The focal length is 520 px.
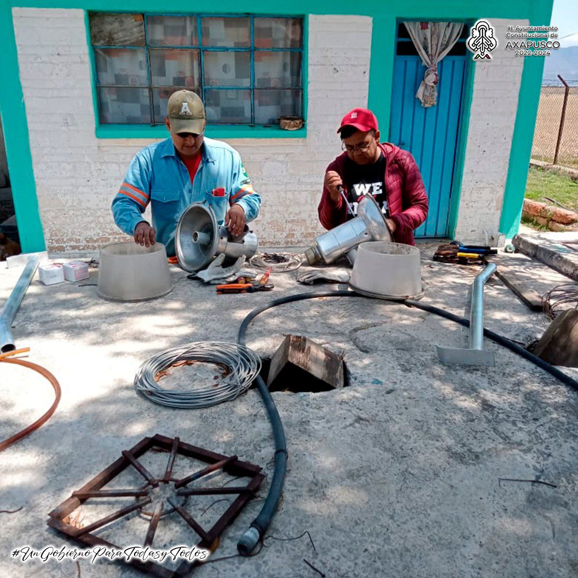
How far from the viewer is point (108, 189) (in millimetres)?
6207

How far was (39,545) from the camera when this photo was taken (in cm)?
177

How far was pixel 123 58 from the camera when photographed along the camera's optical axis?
6.02 m

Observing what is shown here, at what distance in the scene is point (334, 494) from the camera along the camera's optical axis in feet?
6.57

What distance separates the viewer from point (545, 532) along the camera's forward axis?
1849mm

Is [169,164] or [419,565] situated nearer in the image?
[419,565]

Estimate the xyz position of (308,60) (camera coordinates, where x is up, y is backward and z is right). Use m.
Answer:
(2.67, -6.07, 0.22)

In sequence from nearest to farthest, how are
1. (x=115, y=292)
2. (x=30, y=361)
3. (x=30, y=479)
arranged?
(x=30, y=479)
(x=30, y=361)
(x=115, y=292)

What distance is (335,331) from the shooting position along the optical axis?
3.42 metres

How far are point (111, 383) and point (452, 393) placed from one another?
180 cm

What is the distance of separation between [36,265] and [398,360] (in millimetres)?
3415

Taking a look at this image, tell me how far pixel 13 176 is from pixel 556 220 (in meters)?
8.05

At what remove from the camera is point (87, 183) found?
20.2 ft

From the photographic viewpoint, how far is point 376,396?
8.68 feet

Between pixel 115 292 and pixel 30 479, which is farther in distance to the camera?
pixel 115 292

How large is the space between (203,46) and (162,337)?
415 centimetres

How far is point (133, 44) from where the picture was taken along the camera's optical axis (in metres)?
5.96

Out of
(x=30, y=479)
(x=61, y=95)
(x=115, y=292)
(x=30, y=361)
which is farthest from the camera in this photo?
(x=61, y=95)

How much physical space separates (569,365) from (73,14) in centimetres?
583

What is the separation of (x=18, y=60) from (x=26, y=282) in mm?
2970

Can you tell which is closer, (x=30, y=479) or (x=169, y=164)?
(x=30, y=479)

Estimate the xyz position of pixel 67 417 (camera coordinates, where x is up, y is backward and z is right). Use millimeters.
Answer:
(-608, -2445, -1043)

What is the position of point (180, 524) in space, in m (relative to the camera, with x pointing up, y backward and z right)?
(-0.84, -1.85, -0.39)
